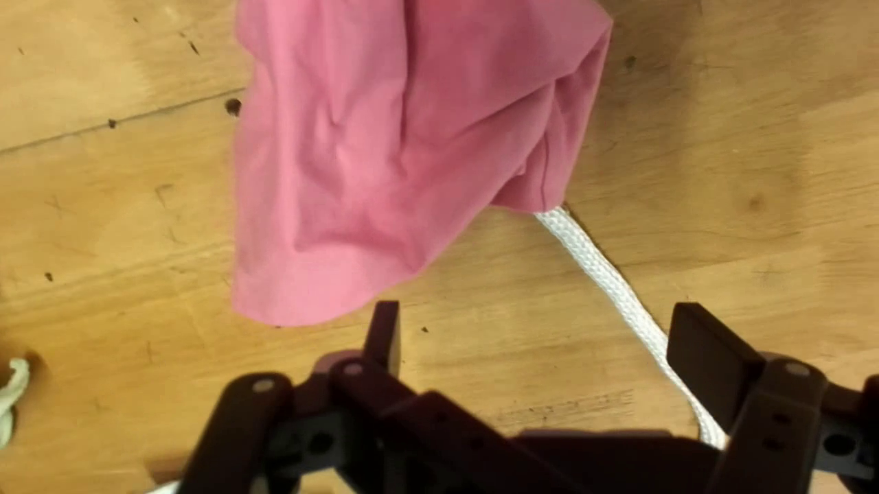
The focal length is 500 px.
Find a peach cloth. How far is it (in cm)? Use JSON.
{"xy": [419, 98], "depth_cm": 23.0}
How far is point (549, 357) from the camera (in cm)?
31.8
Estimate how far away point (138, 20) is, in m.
0.255
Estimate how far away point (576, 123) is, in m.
0.240
